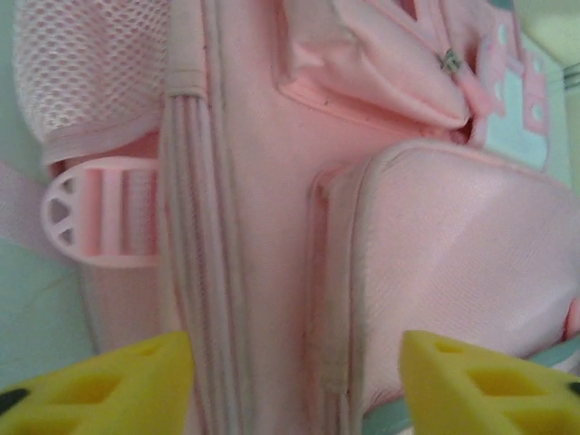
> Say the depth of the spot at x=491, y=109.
0.197m
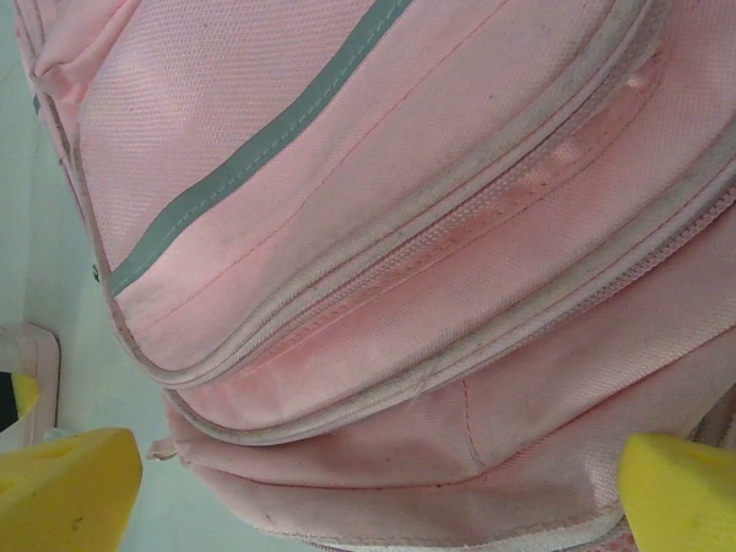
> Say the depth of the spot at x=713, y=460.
0.077m
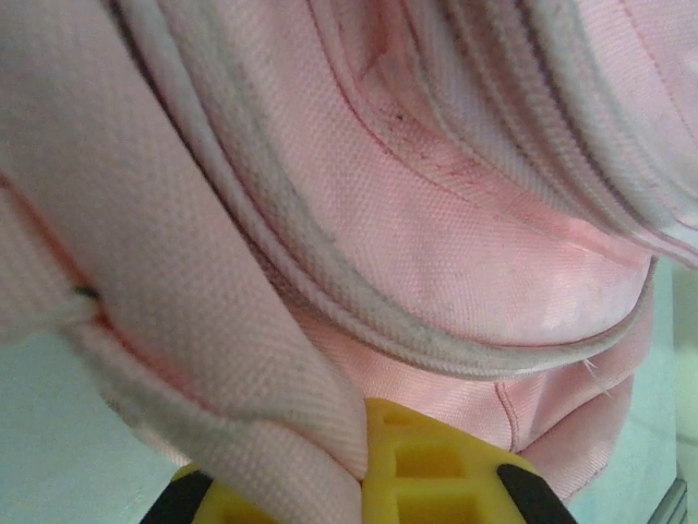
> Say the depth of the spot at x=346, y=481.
0.061m
